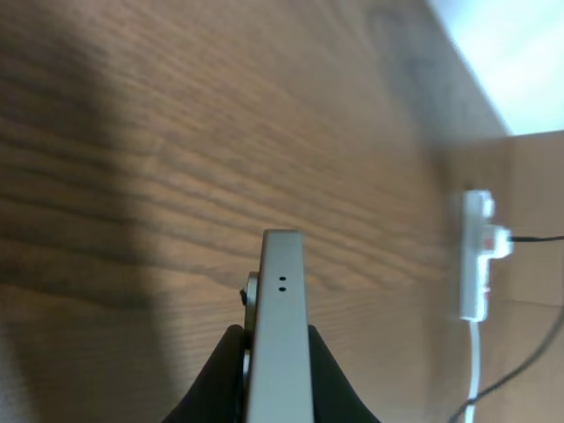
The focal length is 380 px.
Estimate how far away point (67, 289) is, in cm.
15.1
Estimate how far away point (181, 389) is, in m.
0.194
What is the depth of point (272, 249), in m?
0.081
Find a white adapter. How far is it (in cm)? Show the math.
Position in the image: (487, 242)
Endpoints: (484, 319), (488, 192)
Span in pixels = √((488 − 484)² + (319 − 192)²) = 127 px
Actual span ≈ 20.3 cm
Depth = focal length × actual span ÷ span in pixels = 380 × 20.3 ÷ 127 = 60.7 cm
